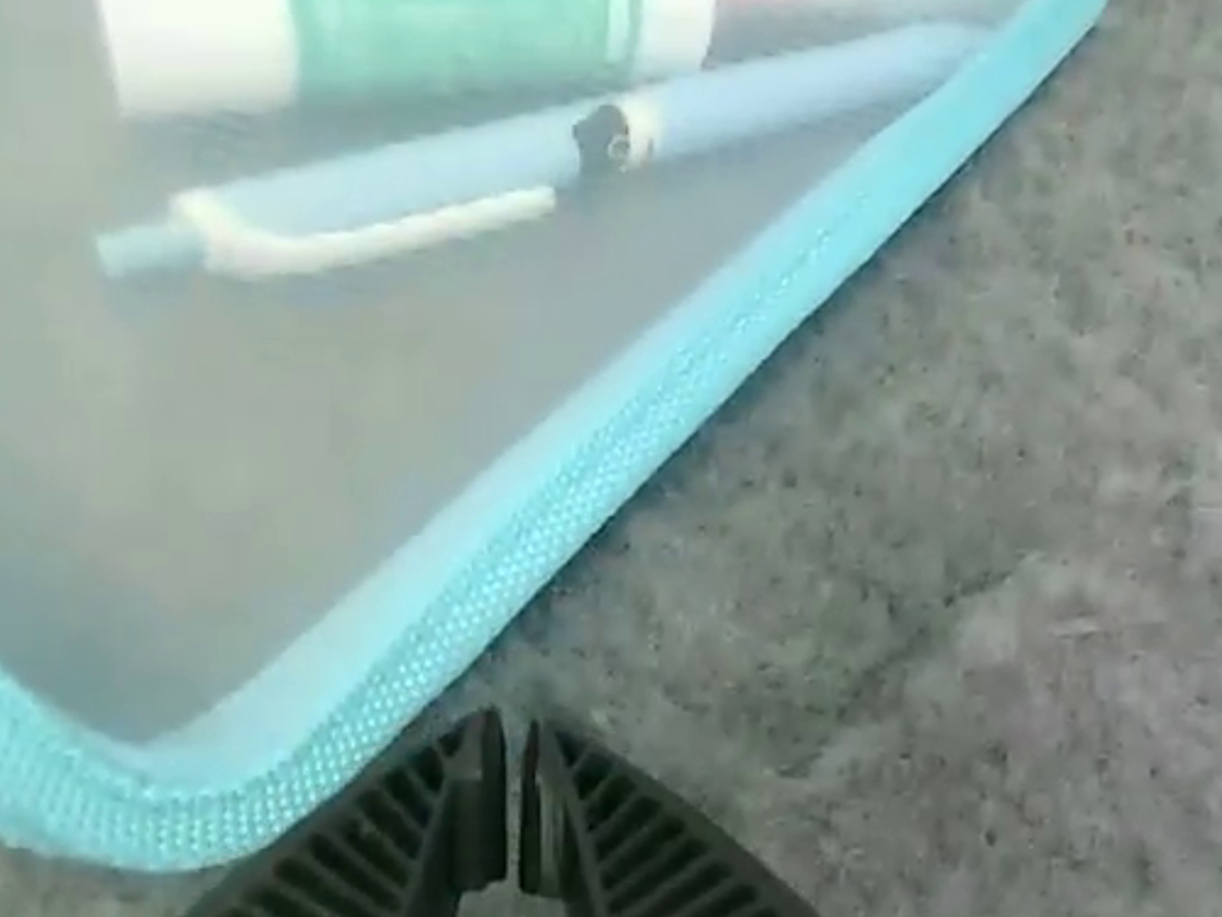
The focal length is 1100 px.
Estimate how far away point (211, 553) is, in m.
0.138
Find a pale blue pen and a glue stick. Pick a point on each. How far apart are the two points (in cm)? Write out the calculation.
Pale blue pen: pixel (450, 184), depth: about 15.4 cm
Glue stick: pixel (191, 50), depth: about 14.6 cm
Difference in the image plane: about 3.6 cm
Depth difference = 15.4 - 14.6 = 0.8 cm
Straight-line distance = sqrt(difference in the image plane^2 + depth difference^2) = sqrt(3.6^2 + 0.8^2) = 3.7 cm
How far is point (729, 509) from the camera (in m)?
0.164
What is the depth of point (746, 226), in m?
0.166
